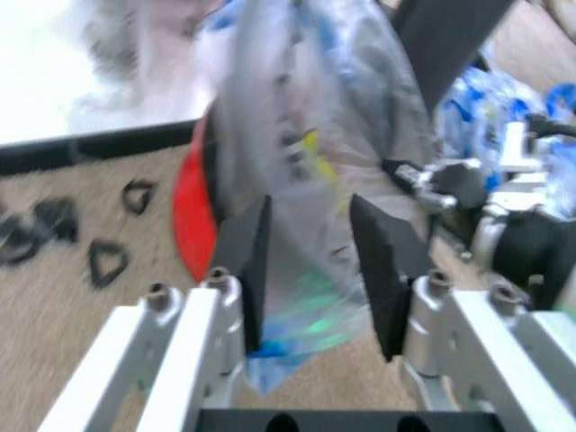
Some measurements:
Give the depth of the spot at pixel (30,185) relative to the camera. 479 mm
How far into the scene is the spot at pixel (29,236), counting from the camera? 452 mm
Tell me if the spot at pixel (137,245) is beyond 300 mm from the camera. (Y/N) Y
Looking at this photo, is the spot at pixel (514,94) farther from the camera than the spot at pixel (103,282)? (Y/N) Y
